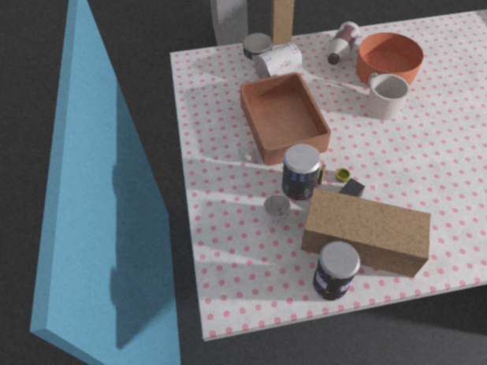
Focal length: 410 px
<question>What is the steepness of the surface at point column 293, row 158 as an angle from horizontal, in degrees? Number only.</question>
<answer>0</answer>
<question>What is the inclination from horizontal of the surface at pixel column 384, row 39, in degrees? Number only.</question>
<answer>89</answer>
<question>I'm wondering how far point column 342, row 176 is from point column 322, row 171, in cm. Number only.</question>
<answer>7.4</answer>
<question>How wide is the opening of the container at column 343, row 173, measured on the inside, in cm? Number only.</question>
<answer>2.6</answer>
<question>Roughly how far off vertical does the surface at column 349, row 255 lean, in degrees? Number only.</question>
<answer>90</answer>
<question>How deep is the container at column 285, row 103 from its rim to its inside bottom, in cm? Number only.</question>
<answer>5.0</answer>
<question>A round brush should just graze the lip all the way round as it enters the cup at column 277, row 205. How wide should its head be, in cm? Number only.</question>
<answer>5.1</answer>
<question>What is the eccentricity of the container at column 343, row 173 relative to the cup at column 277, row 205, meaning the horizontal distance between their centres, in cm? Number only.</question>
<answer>18.0</answer>
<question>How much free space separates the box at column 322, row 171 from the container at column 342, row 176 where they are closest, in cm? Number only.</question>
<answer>2.6</answer>
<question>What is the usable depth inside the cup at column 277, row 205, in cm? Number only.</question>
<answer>4.7</answer>
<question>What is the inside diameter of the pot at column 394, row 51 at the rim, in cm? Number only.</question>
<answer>16.0</answer>
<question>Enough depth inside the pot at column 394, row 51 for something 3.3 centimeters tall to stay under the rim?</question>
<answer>yes</answer>
